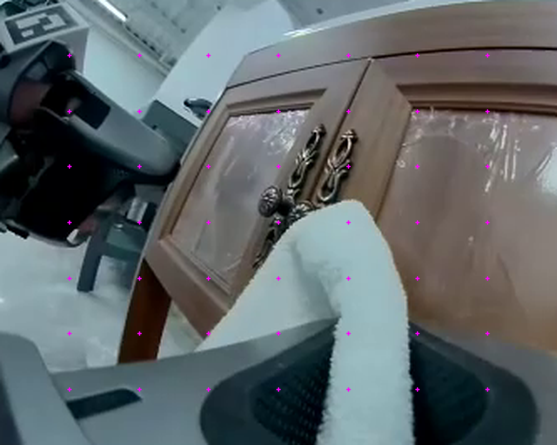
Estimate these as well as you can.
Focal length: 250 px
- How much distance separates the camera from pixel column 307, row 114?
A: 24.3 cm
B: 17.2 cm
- A
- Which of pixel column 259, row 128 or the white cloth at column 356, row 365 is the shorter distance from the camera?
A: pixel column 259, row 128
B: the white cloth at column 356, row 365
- B
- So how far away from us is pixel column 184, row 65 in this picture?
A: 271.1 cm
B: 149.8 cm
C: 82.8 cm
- A
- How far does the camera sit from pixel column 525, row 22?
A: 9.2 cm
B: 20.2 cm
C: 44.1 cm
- A
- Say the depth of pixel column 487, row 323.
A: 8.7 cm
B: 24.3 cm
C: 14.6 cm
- A
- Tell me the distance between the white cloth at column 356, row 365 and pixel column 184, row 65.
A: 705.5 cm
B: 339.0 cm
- B
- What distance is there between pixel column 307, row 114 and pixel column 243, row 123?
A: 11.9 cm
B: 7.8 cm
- A
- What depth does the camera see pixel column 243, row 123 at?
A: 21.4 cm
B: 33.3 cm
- B
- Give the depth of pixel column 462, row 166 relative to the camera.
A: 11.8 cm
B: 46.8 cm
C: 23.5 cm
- A
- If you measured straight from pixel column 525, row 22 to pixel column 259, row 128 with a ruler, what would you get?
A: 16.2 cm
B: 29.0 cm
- B
